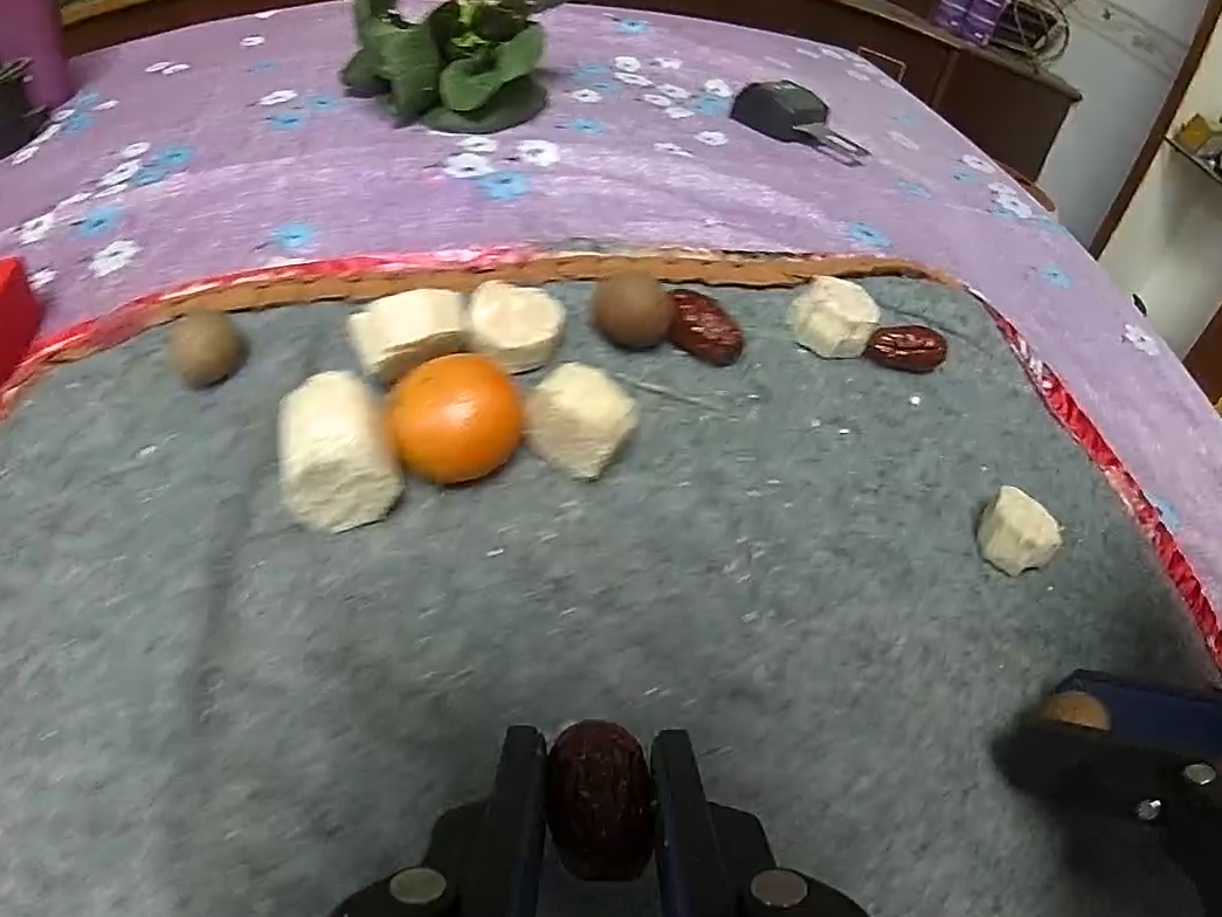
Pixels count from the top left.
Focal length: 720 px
<question>Looking from the camera, on which side of the small brown round fruit located at <635, 308> would you fail to find the dark red date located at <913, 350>, left or right?</question>
<answer>left</answer>
<question>If you packed items into a bag while scanning the picture left to right, would the small brown round fruit located at <635, 308> go in after the dark red date?</question>
<answer>no</answer>
